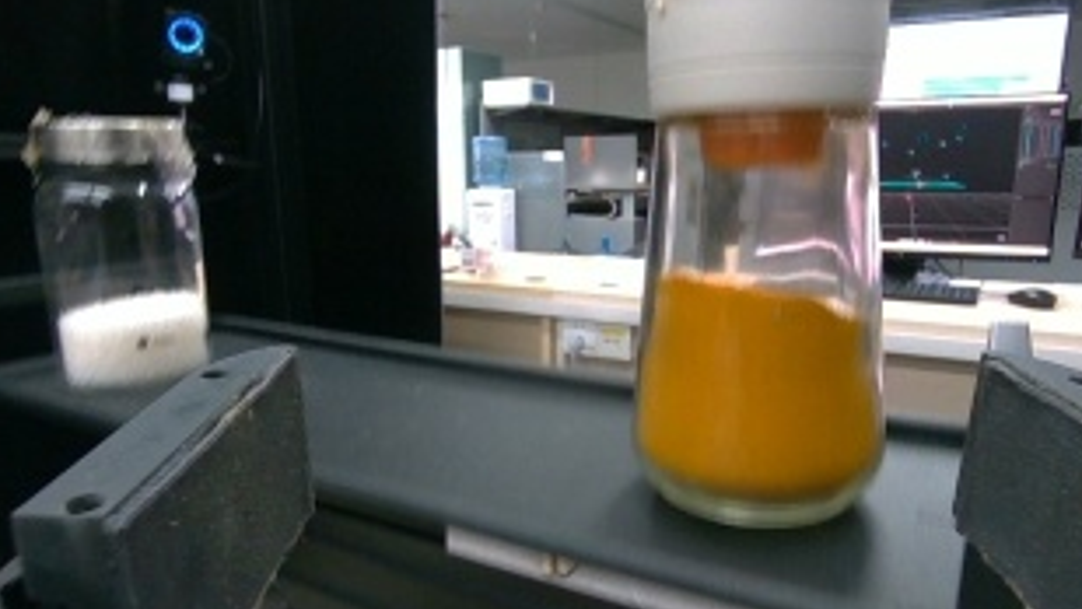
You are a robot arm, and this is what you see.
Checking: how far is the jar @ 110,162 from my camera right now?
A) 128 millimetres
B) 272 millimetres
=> B
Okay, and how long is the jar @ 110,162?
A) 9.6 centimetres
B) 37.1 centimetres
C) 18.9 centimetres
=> A
